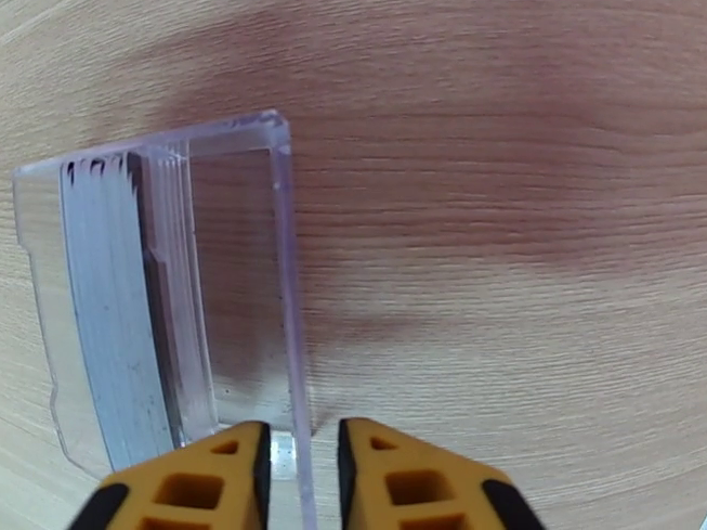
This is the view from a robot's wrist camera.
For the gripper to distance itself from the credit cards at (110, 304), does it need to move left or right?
Right
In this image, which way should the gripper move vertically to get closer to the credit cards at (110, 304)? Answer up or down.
Up
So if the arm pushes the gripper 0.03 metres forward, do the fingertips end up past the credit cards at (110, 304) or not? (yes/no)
Yes
